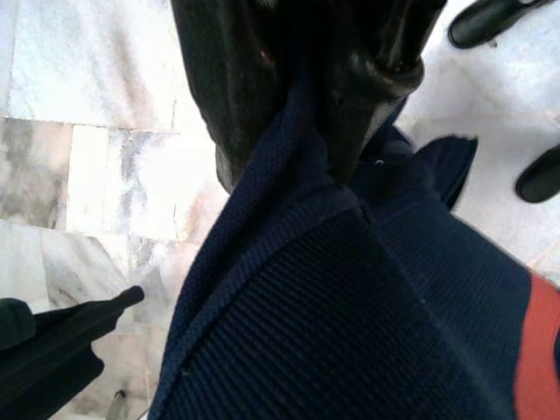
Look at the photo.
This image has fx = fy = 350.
Along the viewing direction, how far away is pixel (x=21, y=25)? Report lengths in metres. Number only. Answer: 0.877
Distance of pixel (x=117, y=261) relative to pixel (x=290, y=192)? Report lengths in metres. Number only. Answer: 0.993
distance camera pixel (x=517, y=154)
Report lengths in metres. Number only. Answer: 0.629
Depth estimate for pixel (x=412, y=122), please. Report lengths in metres. Number only. Answer: 0.671
